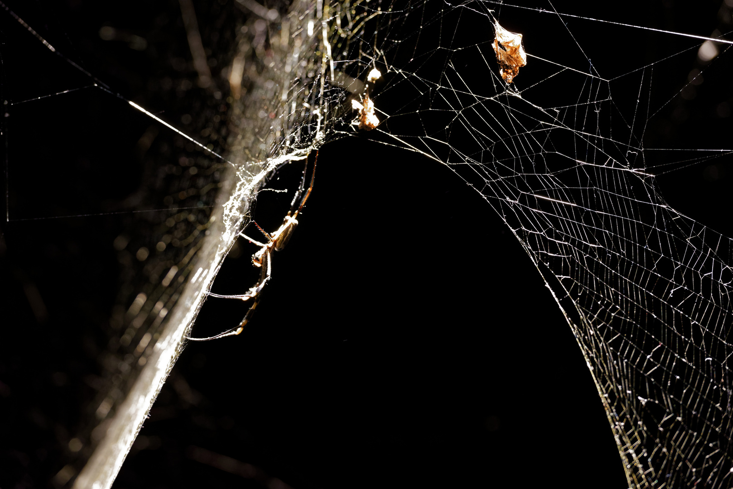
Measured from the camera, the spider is 17.7 centimetres away.
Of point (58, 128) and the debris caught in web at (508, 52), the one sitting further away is point (58, 128).
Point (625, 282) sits 17.5 centimetres from the camera.
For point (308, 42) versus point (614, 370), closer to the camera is point (308, 42).
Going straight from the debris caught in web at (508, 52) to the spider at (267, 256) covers 12.3 centimetres.
